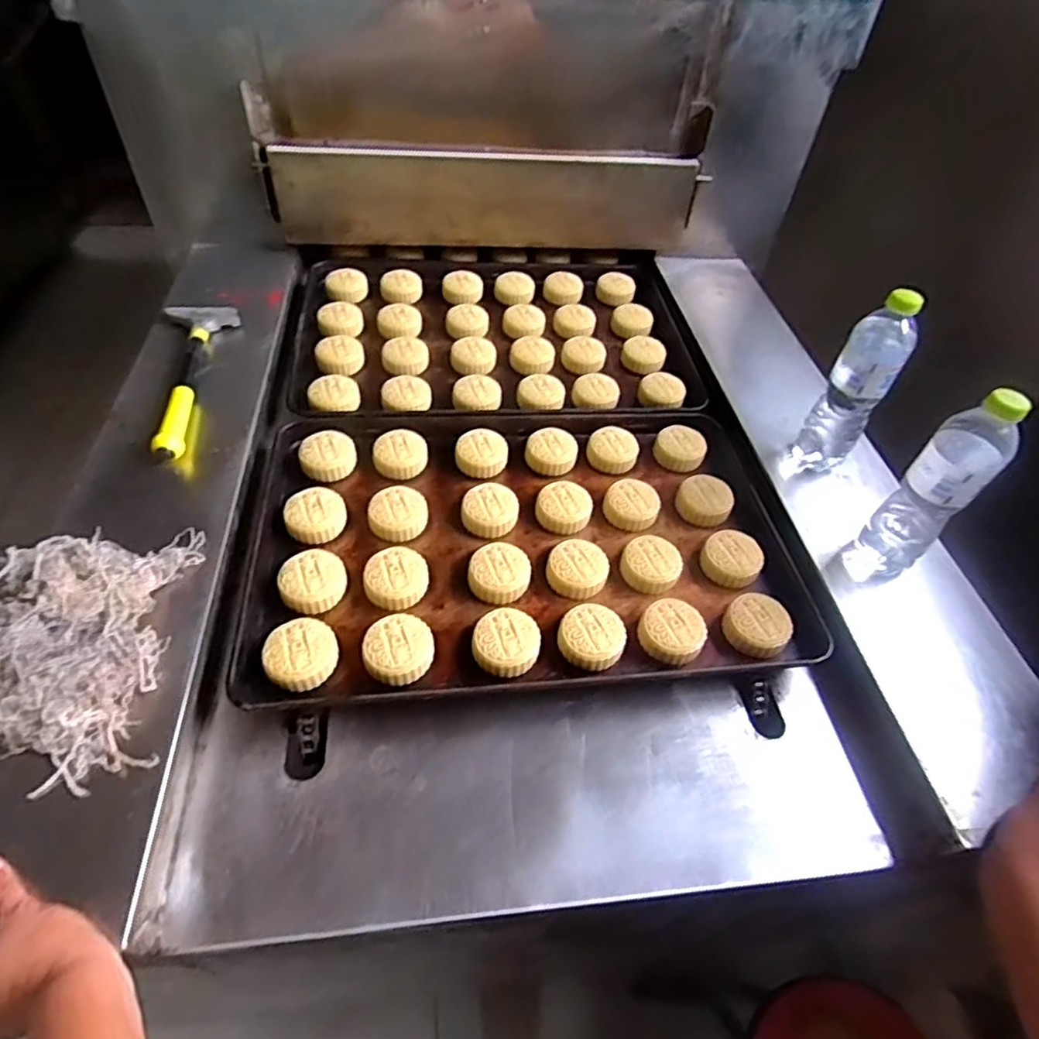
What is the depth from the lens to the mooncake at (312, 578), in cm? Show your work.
Edge pixels: (276, 582), (348, 582)
Actual size parallel to the image plane ≈ 7.5 cm
Apparent size = 348 - 276 = 72 px
Focal length ≈ 610 px
Distance = focal length · actual size / apparent size = 610 · 7.5 / 72 = 63.5 cm
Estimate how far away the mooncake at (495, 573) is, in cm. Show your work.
Edge pixels: (467, 573), (531, 573)
Actual size parallel to the image plane ≈ 7.1 cm
Apparent size = 531 - 467 = 64 px
Distance = focal length · actual size / apparent size = 610 · 7.1 / 64 = 67.7 cm
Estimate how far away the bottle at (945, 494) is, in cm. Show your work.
Edge pixels: (1023, 393), (848, 578)
Actual size parallel to the image plane ≈ 25.9 cm
Apparent size = √((1023 - 848)² + (578 - 393)²) = 255 px
Distance = focal length · actual size / apparent size = 610 · 25.9 / 255 = 62.0 cm
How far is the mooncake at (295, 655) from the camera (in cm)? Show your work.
Edge pixels: (260, 655), (339, 655)
Actual size parallel to the image plane ≈ 7.6 cm
Apparent size = 339 - 260 = 79 px
Distance = focal length · actual size / apparent size = 610 · 7.6 / 79 = 58.7 cm
